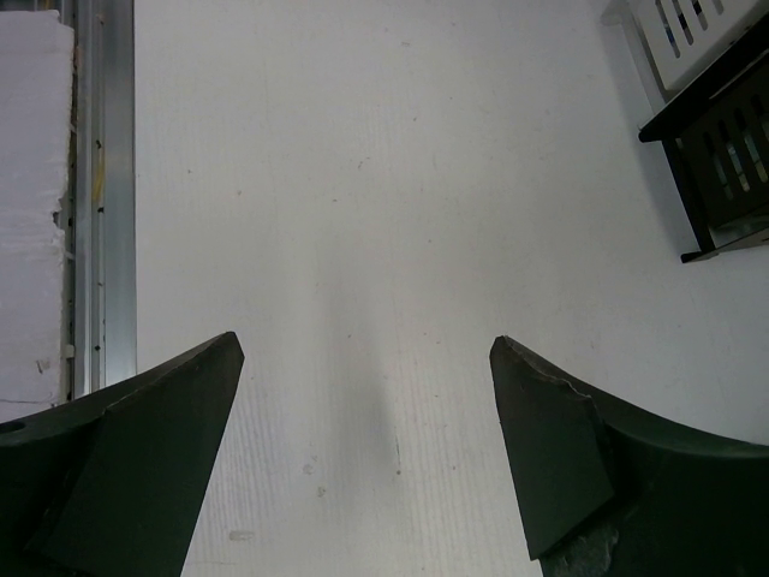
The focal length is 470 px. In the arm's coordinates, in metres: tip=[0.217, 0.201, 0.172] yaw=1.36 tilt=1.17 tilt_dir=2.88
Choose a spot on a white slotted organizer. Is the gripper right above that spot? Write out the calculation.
White slotted organizer: at (687, 33)
Where the gripper would land: (346, 388)
Offset right in the image ≈ 0.222 m
Offset up in the image ≈ 0.238 m
Image right, in the arm's axes = (cos(yaw), sin(yaw)) = (cos(1.36), sin(1.36)) = (0.209, 0.978)
Image up, in the arm's axes = (-sin(yaw), cos(yaw)) = (-0.978, 0.209)
Move = offset right · image right + offset up · image up = 0.222 · (0.209, 0.978) + 0.238 · (-0.978, 0.209) = (-0.186, 0.267) m
Target = tip + move = (0.217, 0.201) + (-0.186, 0.267) = (0.031, 0.468) m
Length of the move = √((-0.186)² + 0.267²) = 0.325 m
Lined up (within 0.02 m)? 0.325 ≥ 0.02, so no
